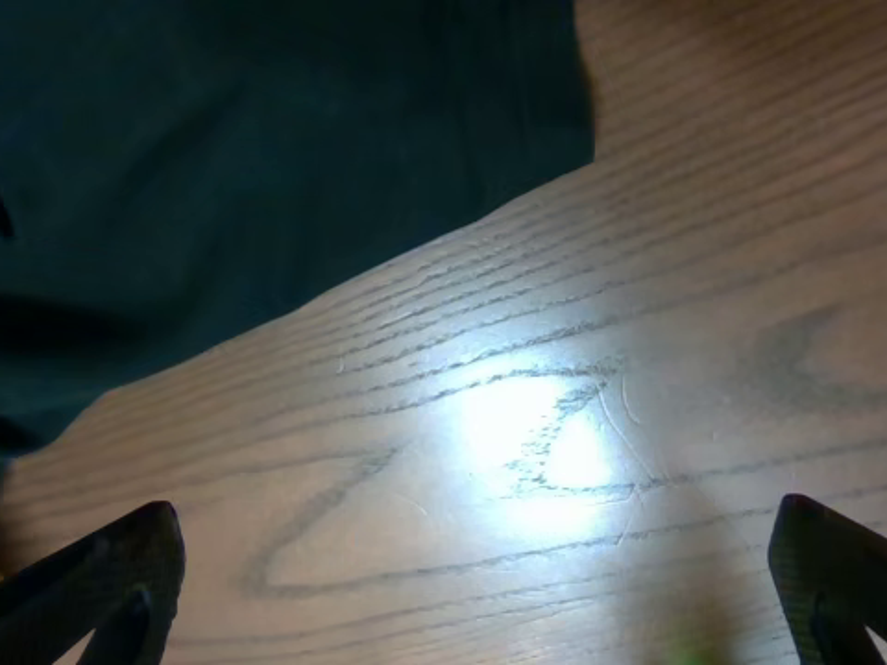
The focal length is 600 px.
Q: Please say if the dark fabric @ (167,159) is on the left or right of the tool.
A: Left
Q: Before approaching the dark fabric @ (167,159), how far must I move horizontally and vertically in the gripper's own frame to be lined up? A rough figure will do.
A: 0.10 metres left and 0.04 metres up
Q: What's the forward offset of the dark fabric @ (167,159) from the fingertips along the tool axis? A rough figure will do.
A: 0.13 metres
